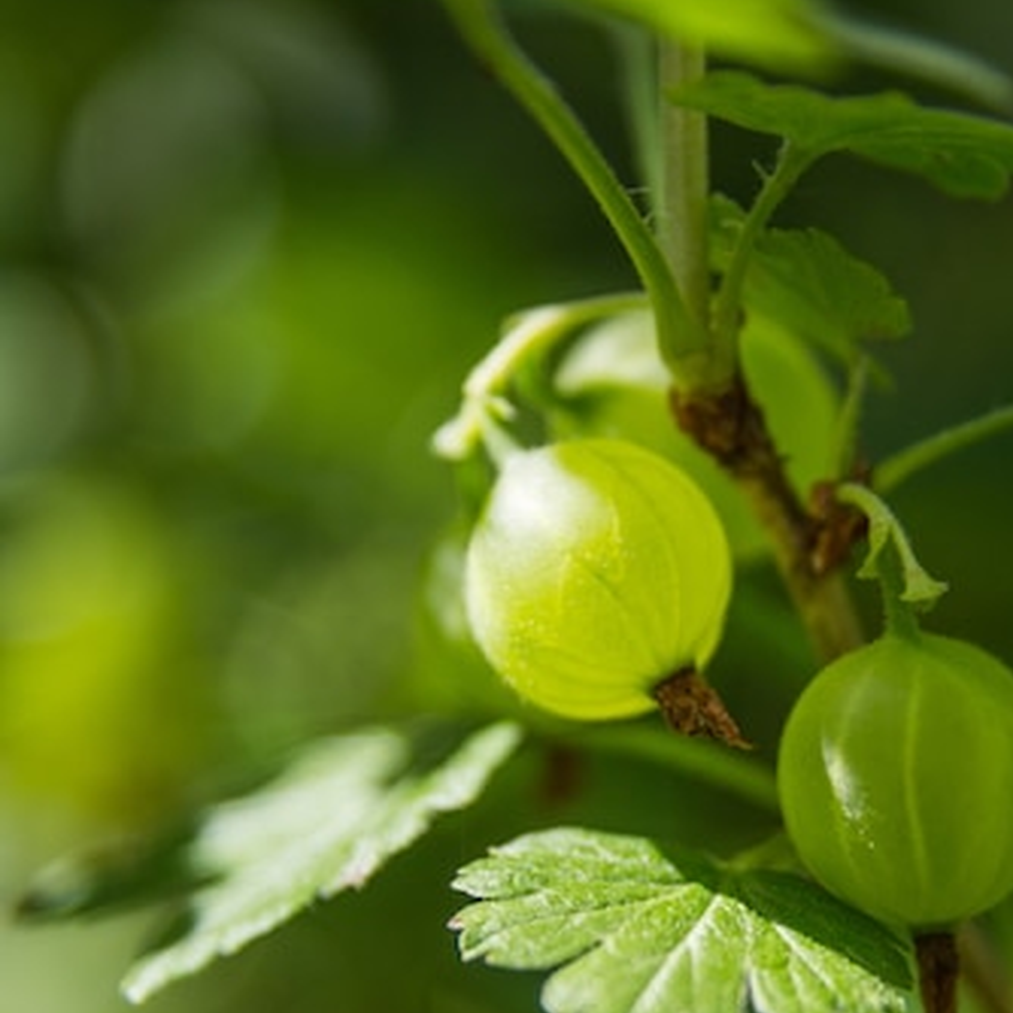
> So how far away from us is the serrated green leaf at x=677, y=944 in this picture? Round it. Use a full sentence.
The depth of the serrated green leaf at x=677, y=944 is 6 in.
